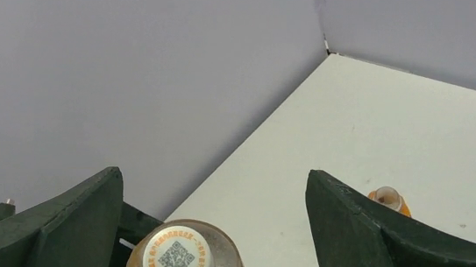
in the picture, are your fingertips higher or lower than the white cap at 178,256 Higher.
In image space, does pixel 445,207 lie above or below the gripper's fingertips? Below.
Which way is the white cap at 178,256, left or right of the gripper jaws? Left.
